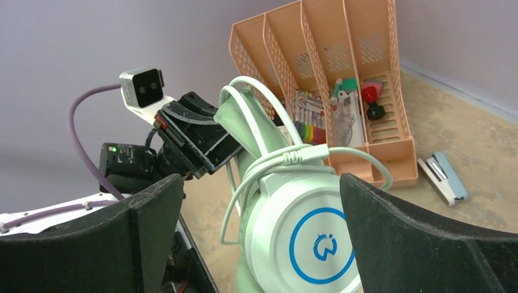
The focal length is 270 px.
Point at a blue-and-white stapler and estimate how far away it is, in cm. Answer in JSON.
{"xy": [436, 168], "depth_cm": 52.0}
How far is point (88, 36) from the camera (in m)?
0.527
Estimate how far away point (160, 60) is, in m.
0.632
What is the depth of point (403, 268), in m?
0.083
